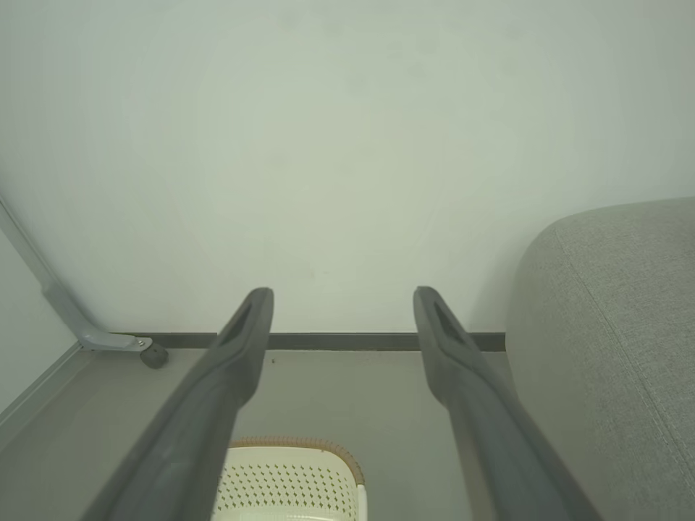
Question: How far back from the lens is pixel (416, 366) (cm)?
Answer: I'd say 67.3 cm.

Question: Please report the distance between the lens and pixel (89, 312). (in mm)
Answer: The depth is 867 mm.

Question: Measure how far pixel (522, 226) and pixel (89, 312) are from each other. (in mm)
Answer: They're about 985 mm apart.

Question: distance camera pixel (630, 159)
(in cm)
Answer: Approximately 45.9 cm.

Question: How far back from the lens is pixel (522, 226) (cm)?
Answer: Around 53.8 cm.

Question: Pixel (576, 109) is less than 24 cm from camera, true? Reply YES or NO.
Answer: NO

